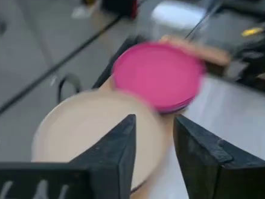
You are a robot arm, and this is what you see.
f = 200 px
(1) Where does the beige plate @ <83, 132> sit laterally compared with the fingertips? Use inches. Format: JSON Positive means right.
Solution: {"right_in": -4.6}
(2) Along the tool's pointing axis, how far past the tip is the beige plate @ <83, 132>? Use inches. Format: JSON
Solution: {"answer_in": 8.7}
